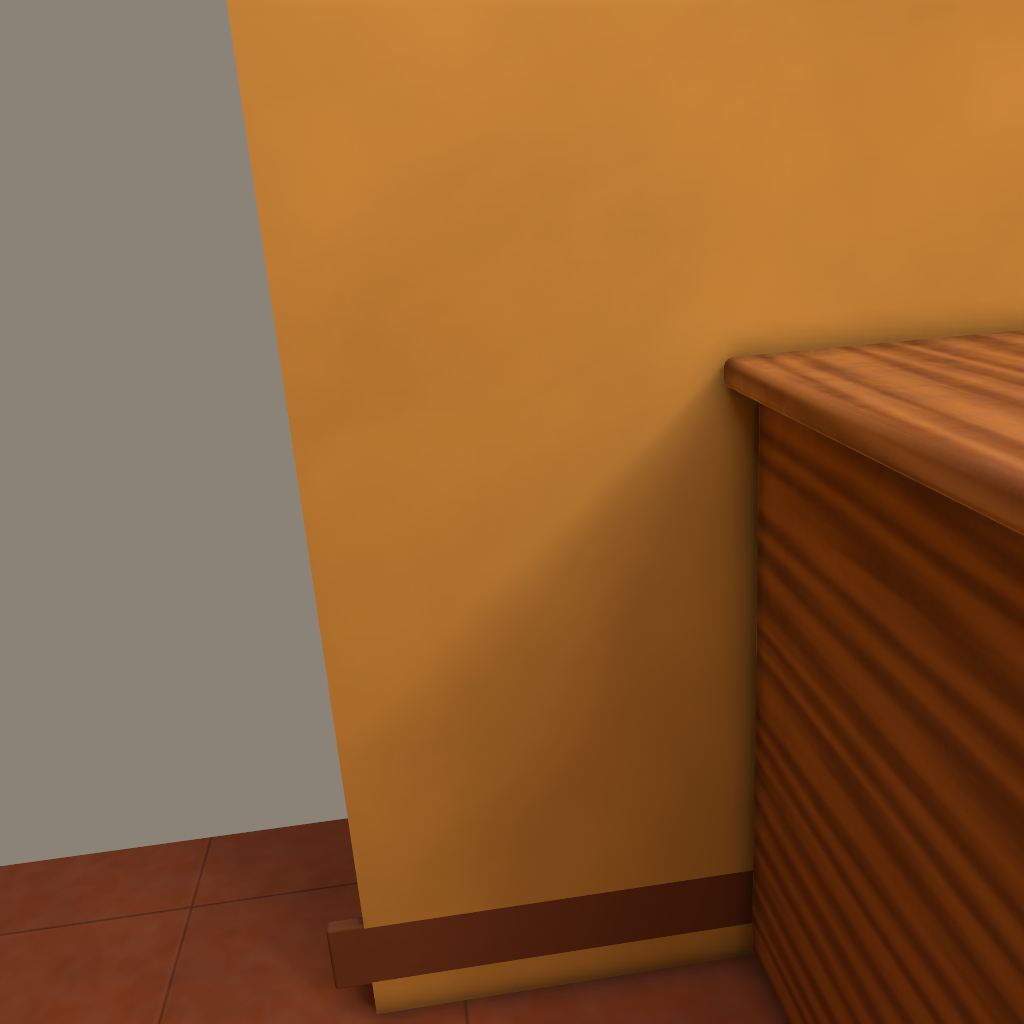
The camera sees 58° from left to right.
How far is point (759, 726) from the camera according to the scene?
118.4 centimetres

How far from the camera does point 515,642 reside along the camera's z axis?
1128 mm

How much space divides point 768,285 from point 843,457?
25.8 centimetres

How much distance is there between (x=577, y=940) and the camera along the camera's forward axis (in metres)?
1.28

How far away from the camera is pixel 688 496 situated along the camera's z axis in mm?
1099

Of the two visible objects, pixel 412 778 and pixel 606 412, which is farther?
pixel 412 778

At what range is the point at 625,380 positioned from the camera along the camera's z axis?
1.05 metres

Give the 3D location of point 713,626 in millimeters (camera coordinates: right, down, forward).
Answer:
(251, 142, 1156)

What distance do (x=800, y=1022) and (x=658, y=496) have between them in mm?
678

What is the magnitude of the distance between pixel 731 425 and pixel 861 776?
1.335ft

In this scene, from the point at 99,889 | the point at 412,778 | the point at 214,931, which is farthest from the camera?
the point at 99,889

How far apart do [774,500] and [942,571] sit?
0.33m

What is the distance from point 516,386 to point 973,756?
575mm

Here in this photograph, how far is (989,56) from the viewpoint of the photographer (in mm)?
990

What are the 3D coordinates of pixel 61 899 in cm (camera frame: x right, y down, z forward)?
(-74.5, 64.1, 153.7)

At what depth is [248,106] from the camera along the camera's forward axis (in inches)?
35.97

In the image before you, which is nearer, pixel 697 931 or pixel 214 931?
pixel 697 931

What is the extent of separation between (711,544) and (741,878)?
1.635ft

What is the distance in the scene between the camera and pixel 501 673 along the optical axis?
44.80 inches

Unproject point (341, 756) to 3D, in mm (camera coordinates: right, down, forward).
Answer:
(-210, 301, 1144)

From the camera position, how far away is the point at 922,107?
39.26 inches

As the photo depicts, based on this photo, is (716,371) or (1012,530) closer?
(1012,530)

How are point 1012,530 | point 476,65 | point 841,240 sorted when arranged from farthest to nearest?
point 841,240 → point 476,65 → point 1012,530
